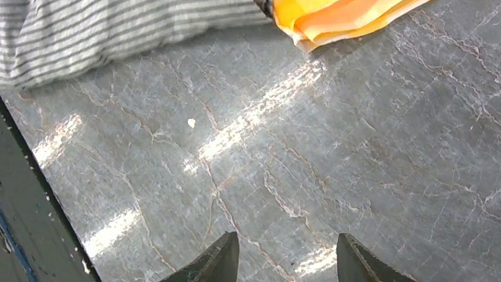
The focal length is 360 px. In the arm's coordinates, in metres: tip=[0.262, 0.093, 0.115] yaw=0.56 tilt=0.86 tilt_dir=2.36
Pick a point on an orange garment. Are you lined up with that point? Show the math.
Orange garment: pixel (321, 9)
Where the gripper would land if lowered straight down: (328, 220)
Offset right in the picture ~ 0.001 m
Offset up in the picture ~ 0.133 m
Picture right, in the arm's axes = (cos(yaw), sin(yaw)) = (cos(0.56), sin(0.56)) = (0.847, 0.531)
Picture up, in the arm's axes = (-sin(yaw), cos(yaw)) = (-0.531, 0.847)
Move = offset right * picture right + offset up * picture up = 0.001 * (0.847, 0.531) + 0.133 * (-0.531, 0.847) = (-0.070, 0.113) m
New position = tip + move = (0.262, 0.093) + (-0.070, 0.113) = (0.192, 0.206) m
Length of the move = sqrt((-0.070)**2 + 0.113**2) = 0.133 m
Lined up (within 0.02 m)? 0.133 >= 0.02, so no
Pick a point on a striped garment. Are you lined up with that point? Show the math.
Striped garment: pixel (65, 23)
Where the gripper would land if lowered straight down: (328, 220)
Offset right in the picture ~ -0.199 m
Offset up in the picture ~ 0.151 m
Picture right, in the arm's axes = (cos(yaw), sin(yaw)) = (cos(0.56), sin(0.56)) = (0.847, 0.531)
Picture up, in the arm's axes = (-sin(yaw), cos(yaw)) = (-0.531, 0.847)
Move = offset right * picture right + offset up * picture up = -0.199 * (0.847, 0.531) + 0.151 * (-0.531, 0.847) = (-0.249, 0.022) m
New position = tip + move = (0.262, 0.093) + (-0.249, 0.022) = (0.013, 0.115) m
Length of the move = sqrt((-0.249)**2 + 0.022**2) = 0.250 m
Lined up (within 0.02 m)? 0.250 >= 0.02, so no
